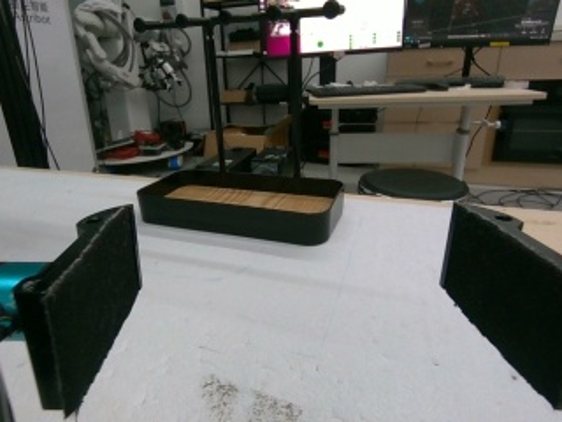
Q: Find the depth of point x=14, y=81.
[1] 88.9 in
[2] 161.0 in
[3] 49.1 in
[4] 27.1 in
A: 3
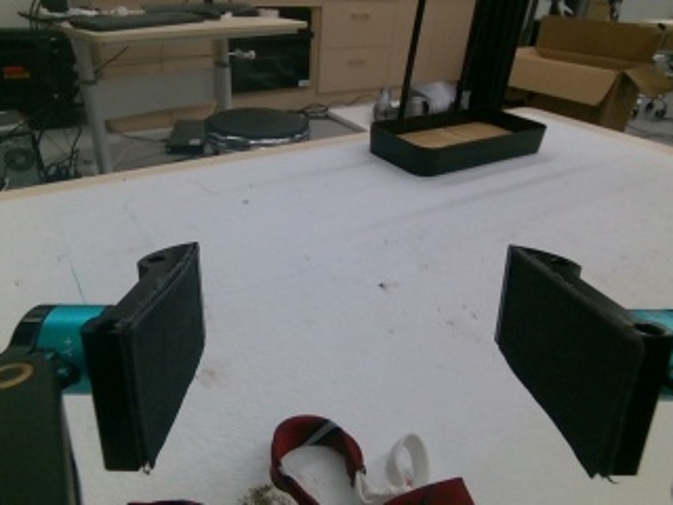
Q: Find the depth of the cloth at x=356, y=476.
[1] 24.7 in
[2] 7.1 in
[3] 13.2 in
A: 2
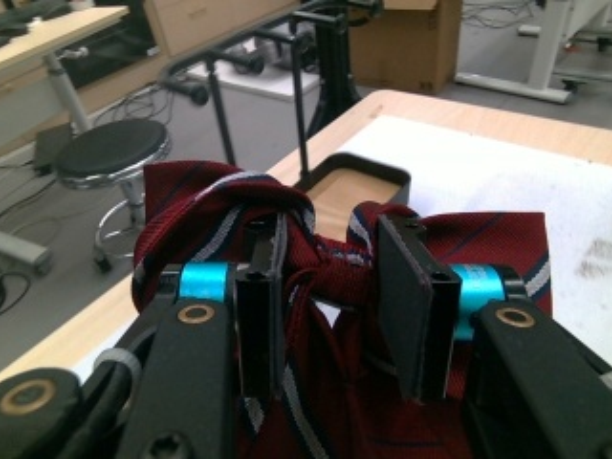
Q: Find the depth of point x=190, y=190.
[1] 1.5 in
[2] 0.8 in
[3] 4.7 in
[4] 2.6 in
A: 3
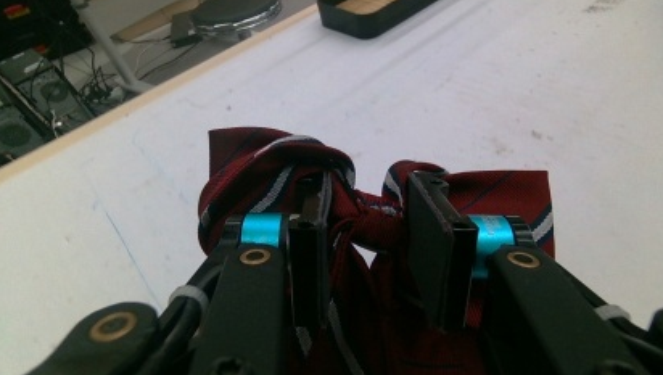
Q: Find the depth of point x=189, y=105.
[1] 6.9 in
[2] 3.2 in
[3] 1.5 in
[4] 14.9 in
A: 4
